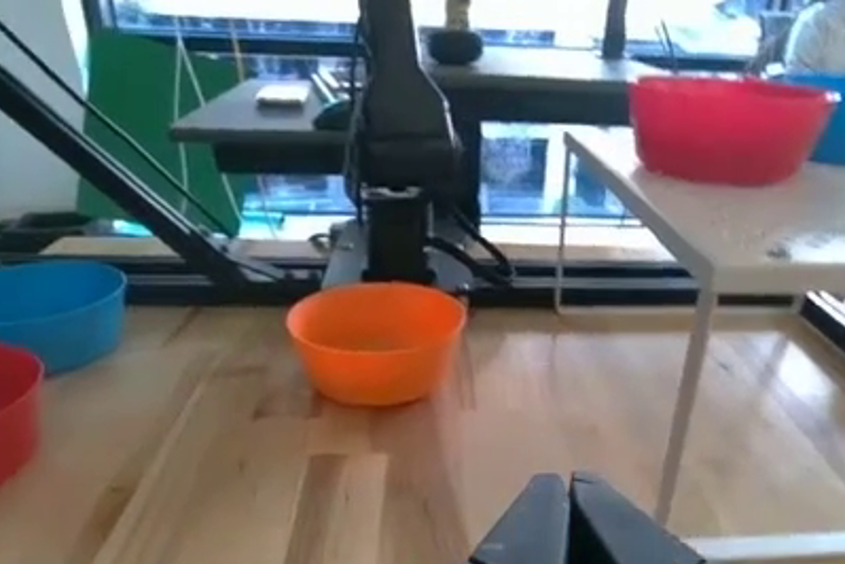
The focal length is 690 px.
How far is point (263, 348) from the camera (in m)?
0.520
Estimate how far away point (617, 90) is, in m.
1.055
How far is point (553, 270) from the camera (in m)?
0.638
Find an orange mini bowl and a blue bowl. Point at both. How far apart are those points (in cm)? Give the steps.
Orange mini bowl: pixel (373, 331), depth ≈ 51.1 cm
Blue bowl: pixel (30, 300), depth ≈ 51.0 cm
Gap across the image ≈ 25.8 cm
Depth gap = 51.1 - 51.0 = 0.1 cm
Total distance = √(gap across the image² + depth gap²) = √(25.8² + 0.1²) = 25.8 cm
